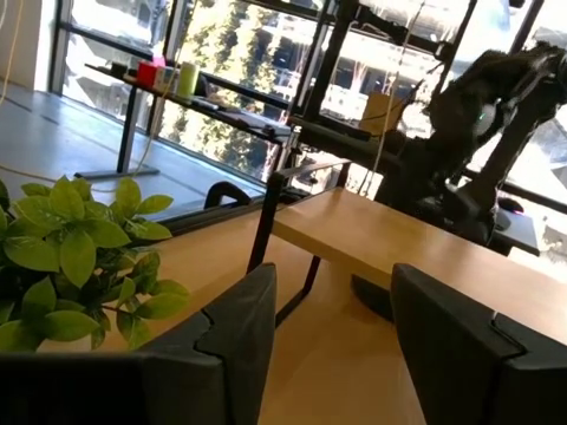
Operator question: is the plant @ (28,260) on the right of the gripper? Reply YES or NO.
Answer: NO
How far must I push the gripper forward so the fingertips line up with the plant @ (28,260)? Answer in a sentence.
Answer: The forward offset of the plant @ (28,260) from the gripper's fingertips along the tool axis is 2.4 inches.
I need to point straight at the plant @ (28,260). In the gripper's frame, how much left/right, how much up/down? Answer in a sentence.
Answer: The alignment correction needed for the plant @ (28,260) in the gripper's own frame is 5.3 inches left and 0.9 inches down.
